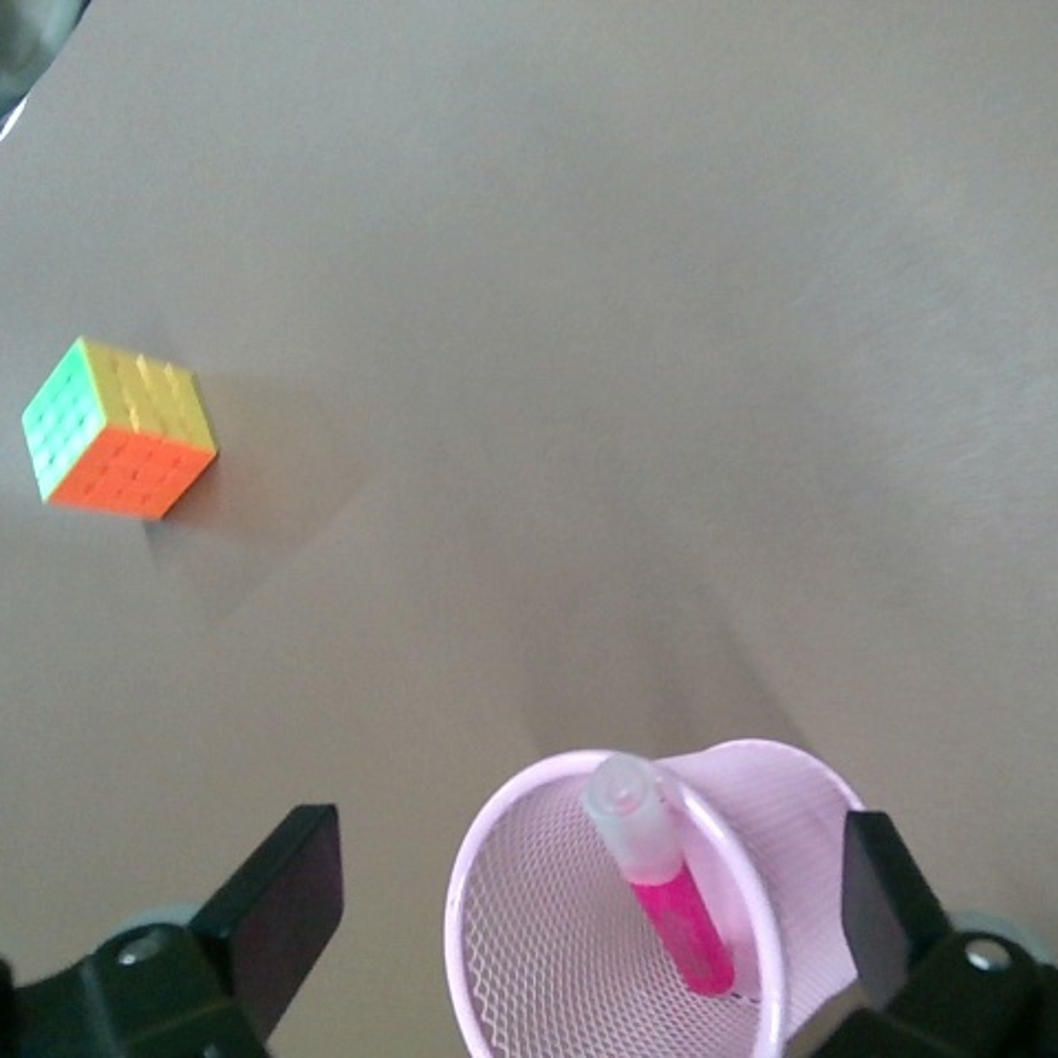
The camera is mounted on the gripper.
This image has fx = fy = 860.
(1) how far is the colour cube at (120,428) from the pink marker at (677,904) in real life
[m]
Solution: 0.349 m
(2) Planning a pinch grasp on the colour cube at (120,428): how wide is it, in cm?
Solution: 9.4 cm
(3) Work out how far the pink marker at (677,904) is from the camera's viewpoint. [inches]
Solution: 8.3 in
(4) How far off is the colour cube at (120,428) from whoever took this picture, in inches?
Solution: 15.8 in
